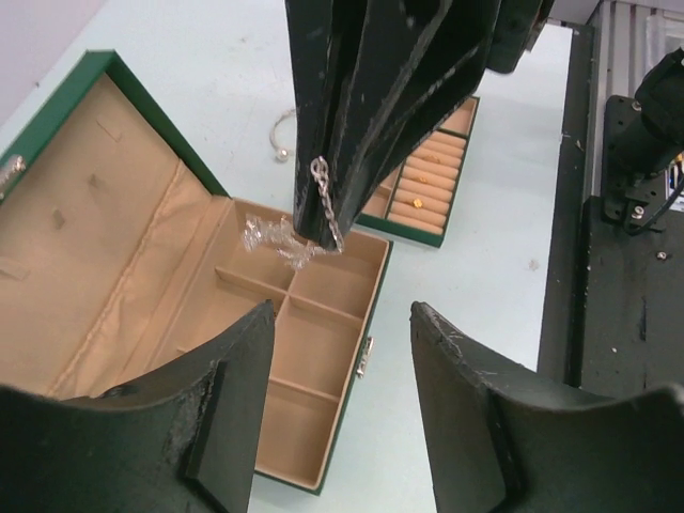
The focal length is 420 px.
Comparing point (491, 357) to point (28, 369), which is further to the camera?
point (28, 369)

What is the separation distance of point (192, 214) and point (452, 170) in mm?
292

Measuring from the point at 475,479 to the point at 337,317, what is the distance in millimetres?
335

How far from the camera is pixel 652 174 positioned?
0.488 metres

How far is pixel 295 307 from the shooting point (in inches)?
16.90

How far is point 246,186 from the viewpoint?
1.642 ft

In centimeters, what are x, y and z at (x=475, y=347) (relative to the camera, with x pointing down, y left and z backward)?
(2.1, -3.1, -10.0)

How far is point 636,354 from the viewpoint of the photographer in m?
0.415

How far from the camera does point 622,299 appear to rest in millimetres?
439

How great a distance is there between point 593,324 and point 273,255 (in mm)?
345

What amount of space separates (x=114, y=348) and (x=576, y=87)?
648 millimetres

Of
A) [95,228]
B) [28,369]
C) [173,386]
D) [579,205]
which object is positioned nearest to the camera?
[173,386]

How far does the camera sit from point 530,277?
455mm

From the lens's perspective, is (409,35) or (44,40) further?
(44,40)

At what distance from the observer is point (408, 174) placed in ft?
1.593

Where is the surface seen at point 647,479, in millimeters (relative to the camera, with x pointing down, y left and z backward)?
(20, -28, -38)

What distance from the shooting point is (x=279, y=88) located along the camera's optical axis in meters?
0.567
